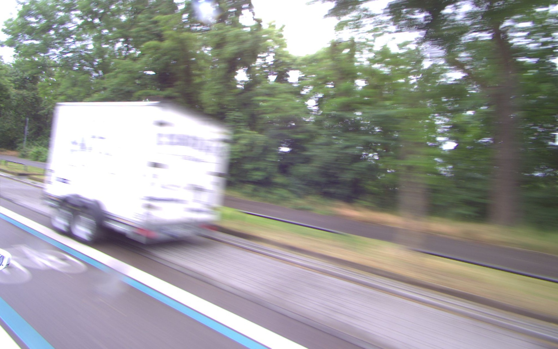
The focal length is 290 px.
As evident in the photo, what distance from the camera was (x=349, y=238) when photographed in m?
7.18

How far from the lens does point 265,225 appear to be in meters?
7.74

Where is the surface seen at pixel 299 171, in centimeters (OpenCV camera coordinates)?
(94, -52, 1395)

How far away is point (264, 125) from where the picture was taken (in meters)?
16.1

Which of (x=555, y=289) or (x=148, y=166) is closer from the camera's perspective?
(x=148, y=166)

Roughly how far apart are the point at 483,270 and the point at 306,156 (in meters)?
10.7

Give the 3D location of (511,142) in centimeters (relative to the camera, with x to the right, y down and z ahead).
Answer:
(771, -129, 958)

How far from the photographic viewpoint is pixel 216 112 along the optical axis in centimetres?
1787

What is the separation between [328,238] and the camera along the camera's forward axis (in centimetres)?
692

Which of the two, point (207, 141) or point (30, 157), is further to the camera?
point (30, 157)

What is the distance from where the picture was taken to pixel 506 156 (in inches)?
382

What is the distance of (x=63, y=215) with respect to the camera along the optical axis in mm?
5429

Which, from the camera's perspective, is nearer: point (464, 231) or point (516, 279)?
point (516, 279)

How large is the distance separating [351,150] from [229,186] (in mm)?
7623

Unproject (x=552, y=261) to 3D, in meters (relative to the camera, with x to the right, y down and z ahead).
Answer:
(7.28, 2.05, 7.67)

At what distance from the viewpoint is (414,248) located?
19.8ft

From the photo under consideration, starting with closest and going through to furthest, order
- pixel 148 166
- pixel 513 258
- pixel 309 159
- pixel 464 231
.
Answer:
pixel 148 166 → pixel 513 258 → pixel 464 231 → pixel 309 159

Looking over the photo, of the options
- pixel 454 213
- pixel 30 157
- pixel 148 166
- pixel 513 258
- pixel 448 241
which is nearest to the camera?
pixel 148 166

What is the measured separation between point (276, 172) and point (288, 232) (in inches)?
298

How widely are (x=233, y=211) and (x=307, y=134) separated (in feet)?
20.4

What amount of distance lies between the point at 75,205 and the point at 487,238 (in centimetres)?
1105

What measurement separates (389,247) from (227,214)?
15.5 ft

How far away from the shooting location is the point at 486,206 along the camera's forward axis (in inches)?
491
